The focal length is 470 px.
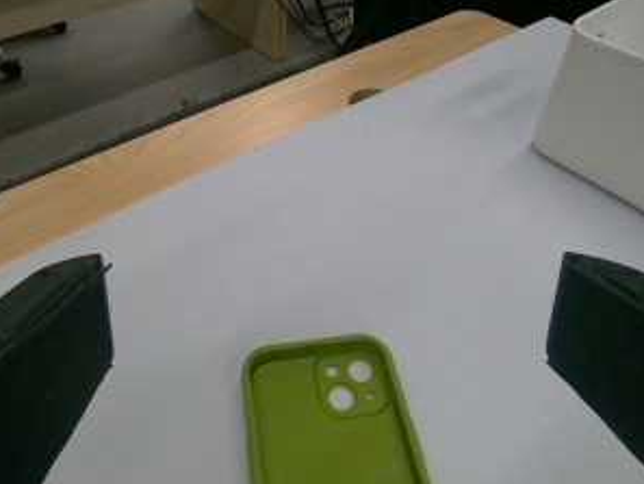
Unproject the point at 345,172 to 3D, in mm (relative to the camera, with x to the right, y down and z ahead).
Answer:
(17, -51, 351)

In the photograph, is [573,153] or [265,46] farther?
[265,46]

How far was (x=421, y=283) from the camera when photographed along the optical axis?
287mm

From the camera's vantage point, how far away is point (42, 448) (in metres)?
0.065

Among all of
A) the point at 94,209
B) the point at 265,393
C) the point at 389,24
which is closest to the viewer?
the point at 265,393

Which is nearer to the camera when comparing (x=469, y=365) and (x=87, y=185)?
(x=469, y=365)

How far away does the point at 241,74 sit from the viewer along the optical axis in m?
1.601

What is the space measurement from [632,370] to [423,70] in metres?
0.463

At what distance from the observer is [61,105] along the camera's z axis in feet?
4.729

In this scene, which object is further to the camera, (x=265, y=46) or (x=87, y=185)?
(x=265, y=46)

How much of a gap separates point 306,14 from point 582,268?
5.976 feet

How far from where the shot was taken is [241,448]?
21.7 cm

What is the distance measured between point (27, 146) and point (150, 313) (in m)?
1.337

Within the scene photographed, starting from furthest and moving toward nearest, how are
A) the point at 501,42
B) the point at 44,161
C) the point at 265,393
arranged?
the point at 44,161 > the point at 501,42 > the point at 265,393

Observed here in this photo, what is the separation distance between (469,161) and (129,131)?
1252 millimetres

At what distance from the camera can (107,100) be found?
147.0 cm

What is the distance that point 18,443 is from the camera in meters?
0.060

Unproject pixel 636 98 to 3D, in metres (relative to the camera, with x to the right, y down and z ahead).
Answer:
(0.188, -0.086, 0.299)

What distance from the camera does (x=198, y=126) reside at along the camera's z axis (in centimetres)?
41.3

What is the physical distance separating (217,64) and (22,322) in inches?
68.43

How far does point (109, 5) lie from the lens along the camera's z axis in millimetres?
1212

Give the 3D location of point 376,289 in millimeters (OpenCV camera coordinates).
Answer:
(31, 28, 282)

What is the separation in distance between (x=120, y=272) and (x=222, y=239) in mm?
66
